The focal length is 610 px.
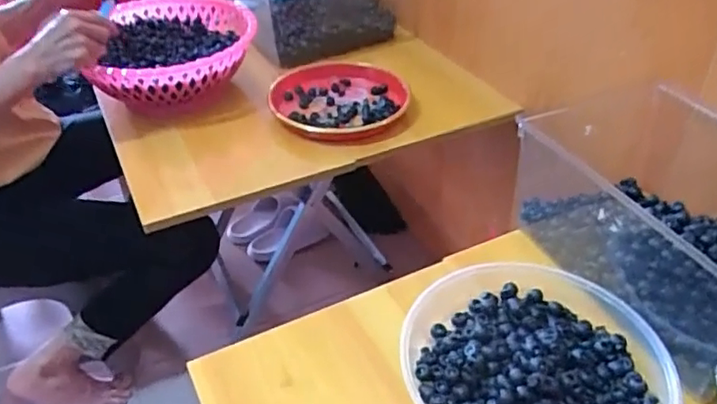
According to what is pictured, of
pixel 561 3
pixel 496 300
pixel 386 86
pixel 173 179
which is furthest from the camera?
pixel 561 3

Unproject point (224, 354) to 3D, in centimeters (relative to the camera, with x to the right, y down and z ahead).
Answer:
(-13.1, 15.0, 59.7)

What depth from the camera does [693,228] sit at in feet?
2.009

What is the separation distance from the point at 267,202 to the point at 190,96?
591 mm

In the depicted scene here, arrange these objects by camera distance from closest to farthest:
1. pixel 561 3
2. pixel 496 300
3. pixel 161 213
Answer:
pixel 496 300 → pixel 161 213 → pixel 561 3

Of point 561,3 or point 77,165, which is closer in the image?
point 77,165

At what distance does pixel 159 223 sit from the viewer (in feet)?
2.493

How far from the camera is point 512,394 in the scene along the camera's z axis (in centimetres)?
51.2

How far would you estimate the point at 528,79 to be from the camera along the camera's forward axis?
59.20 inches

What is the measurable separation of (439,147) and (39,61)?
2.737 feet

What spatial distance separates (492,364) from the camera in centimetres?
53.4

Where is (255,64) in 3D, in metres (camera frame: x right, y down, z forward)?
(-0.200, -0.267, 1.164)

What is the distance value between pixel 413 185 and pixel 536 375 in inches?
37.91

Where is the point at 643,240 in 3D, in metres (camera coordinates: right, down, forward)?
(0.284, 0.038, 0.620)

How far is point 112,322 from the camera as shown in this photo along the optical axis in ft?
3.455

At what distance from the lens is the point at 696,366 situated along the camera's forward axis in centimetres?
54.8

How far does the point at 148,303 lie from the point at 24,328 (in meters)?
0.489

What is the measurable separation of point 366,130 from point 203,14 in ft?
1.543

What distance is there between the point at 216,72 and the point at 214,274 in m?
0.555

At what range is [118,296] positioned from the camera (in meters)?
1.034

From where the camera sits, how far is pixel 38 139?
949 millimetres

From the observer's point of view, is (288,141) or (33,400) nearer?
(288,141)

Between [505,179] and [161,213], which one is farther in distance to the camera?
[505,179]
